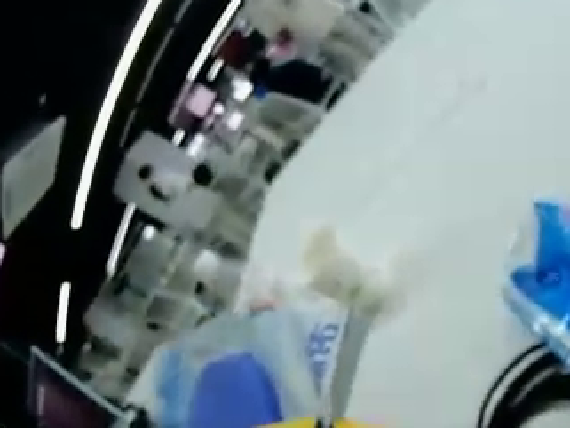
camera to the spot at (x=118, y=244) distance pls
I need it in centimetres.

529.5 centimetres

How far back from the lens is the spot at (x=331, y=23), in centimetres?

244.3 centimetres

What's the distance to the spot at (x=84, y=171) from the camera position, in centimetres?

447.9 centimetres

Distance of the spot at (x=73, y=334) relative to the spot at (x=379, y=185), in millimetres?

5921 millimetres

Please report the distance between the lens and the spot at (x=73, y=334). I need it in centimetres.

498.0 centimetres

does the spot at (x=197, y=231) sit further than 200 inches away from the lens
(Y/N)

N

